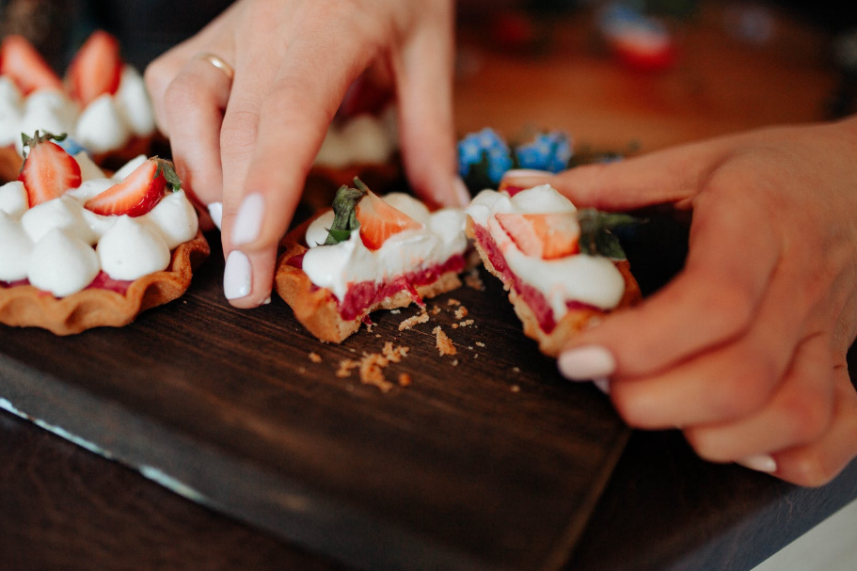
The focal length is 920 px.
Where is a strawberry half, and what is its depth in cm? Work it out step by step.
Position in the image: (135, 190)
Opposite edges: (92, 211), (174, 170)
Apparent size = sqrt((174 - 92)**2 + (211 - 170)**2) = 92 px
Real size ~ 3.3 cm
Distance from the camera = focal length * real size / apparent size = 920 * 3.3 / 92 = 33.0 cm
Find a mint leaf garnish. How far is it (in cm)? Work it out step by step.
Position in the image: (343, 214)
Opposite edges: (334, 245), (356, 179)
Apparent size = sqrt((356 - 334)**2 + (245 - 179)**2) = 70 px
Real size ~ 2.4 cm
Distance from the camera = focal length * real size / apparent size = 920 * 2.4 / 70 = 31.5 cm
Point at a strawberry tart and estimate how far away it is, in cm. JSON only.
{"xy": [76, 242], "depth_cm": 31.0}
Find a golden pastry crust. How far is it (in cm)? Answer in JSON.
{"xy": [71, 305], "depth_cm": 30.1}
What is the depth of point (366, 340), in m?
0.321
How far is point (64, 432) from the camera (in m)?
0.293
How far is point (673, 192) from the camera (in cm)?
33.7
